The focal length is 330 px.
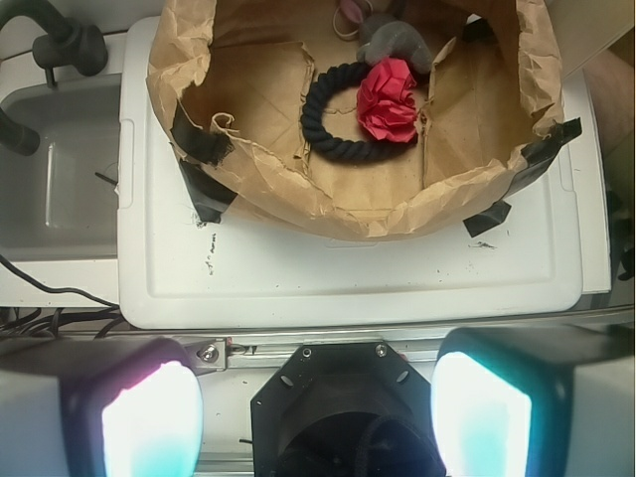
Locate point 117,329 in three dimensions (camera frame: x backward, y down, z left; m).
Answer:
(-0.298, 0.080, 0.172)

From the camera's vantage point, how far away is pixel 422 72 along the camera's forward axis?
0.877 feet

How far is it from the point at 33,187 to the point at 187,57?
0.257 metres

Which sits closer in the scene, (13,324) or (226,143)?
(226,143)

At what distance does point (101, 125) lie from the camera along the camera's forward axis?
316 millimetres

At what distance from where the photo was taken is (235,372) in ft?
0.928

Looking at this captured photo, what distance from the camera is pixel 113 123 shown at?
0.315 meters

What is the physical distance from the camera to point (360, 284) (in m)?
0.283

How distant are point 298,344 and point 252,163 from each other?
173 mm

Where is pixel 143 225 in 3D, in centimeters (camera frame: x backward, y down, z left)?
(-29.3, -1.7, 14.3)

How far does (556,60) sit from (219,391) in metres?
0.351

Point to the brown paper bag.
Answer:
(327, 203)

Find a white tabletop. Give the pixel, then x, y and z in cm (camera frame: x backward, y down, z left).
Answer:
[349,273], at (-28.4, 2.6, -4.1)

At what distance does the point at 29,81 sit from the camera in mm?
319

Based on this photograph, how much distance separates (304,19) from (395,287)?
0.827 ft

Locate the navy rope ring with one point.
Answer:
(327, 124)

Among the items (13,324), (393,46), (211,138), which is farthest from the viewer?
(13,324)

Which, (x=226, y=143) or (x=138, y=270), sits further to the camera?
(x=138, y=270)

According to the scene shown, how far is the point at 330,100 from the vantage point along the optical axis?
28.9 cm

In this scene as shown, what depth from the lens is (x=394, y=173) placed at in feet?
0.933

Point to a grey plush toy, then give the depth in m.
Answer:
[394,39], 0.248 m
